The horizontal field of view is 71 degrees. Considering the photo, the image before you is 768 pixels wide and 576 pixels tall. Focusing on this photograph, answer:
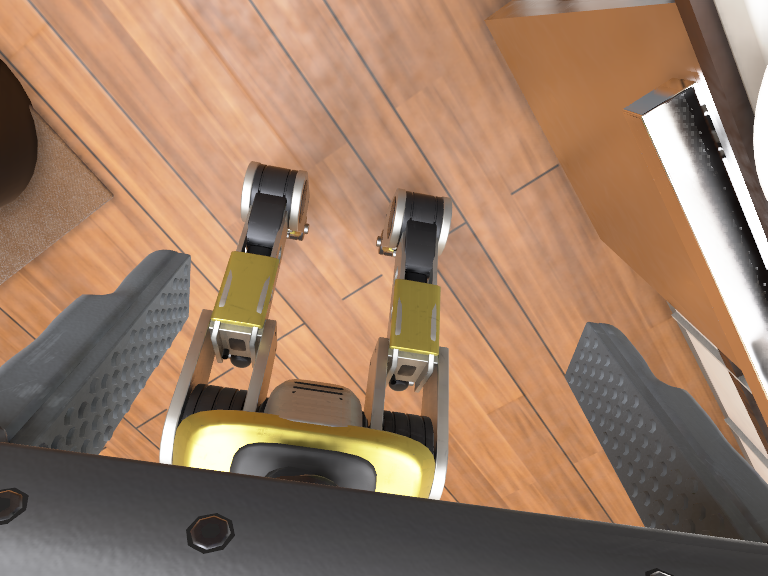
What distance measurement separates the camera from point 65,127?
49.23 inches

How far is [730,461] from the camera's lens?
104 millimetres

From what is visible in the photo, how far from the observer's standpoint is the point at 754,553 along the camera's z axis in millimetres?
67

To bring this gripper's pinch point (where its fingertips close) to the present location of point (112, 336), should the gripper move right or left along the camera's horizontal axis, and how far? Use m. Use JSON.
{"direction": "left", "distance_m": 0.054}

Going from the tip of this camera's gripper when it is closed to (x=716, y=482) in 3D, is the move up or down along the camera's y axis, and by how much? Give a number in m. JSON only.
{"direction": "down", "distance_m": 0.027}

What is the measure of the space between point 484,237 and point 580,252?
0.852ft

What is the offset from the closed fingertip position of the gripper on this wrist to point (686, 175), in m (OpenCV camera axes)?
(0.273, -0.111, 0.333)

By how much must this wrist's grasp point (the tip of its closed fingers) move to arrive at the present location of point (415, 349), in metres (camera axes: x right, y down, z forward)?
(0.041, 0.074, 0.569)

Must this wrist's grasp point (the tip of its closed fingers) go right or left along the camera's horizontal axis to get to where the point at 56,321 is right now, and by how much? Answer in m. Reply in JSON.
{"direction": "left", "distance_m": 0.065}

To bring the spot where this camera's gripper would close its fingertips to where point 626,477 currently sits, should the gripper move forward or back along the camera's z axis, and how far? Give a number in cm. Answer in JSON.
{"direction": "back", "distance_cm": 3.0}

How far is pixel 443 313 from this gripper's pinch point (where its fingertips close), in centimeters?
133.8

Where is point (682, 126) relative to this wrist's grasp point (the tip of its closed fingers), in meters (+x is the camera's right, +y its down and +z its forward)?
(0.259, -0.149, 0.314)

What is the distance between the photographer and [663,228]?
787 millimetres

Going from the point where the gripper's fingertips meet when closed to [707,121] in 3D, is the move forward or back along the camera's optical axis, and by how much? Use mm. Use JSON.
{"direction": "forward", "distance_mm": 312}

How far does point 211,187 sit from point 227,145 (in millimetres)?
114

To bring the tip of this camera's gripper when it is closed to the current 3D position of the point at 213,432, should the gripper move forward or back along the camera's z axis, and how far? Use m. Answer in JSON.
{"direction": "forward", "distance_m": 0.414}

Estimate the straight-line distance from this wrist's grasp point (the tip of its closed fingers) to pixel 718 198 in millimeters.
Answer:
469

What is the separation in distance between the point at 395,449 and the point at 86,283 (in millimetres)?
1179

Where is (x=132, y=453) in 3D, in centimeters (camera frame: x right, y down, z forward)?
(-78.9, 51.9, 168.0)

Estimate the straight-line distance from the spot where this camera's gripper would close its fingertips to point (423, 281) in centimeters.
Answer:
66.2
